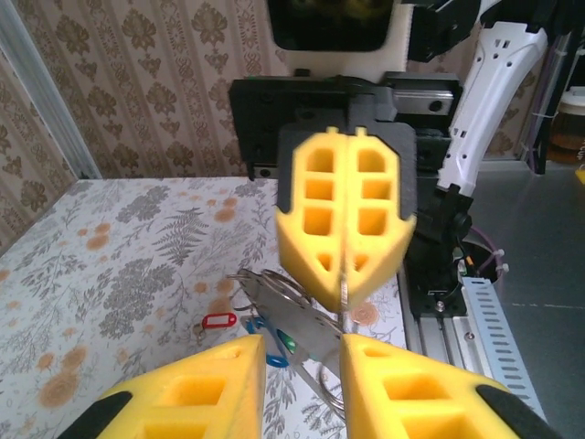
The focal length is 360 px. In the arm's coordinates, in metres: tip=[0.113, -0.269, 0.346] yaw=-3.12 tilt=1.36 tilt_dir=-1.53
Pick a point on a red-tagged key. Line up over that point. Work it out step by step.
Red-tagged key: pixel (218, 322)
Going straight down, the gripper lands: below the image
Offset right in the image ≈ -0.146 m
Offset up in the image ≈ 0.251 m
Image right, in the arm's axes = (cos(yaw), sin(yaw)) = (cos(-3.12), sin(-3.12)) = (-1.000, -0.022)
Image up, in the arm's axes = (-sin(yaw), cos(yaw)) = (0.022, -1.000)
Move = offset right × image right + offset up × image up = -0.146 × (-1.000, -0.022) + 0.251 × (0.022, -1.000) = (0.152, -0.248) m
New position = tip + move = (0.113, -0.269) + (0.152, -0.248) = (0.265, -0.517) m
Distance to move = √(0.152² + (-0.248)²) = 0.291 m
Lined up before the move (within 0.02 m)? 0.291 ≥ 0.02, so no
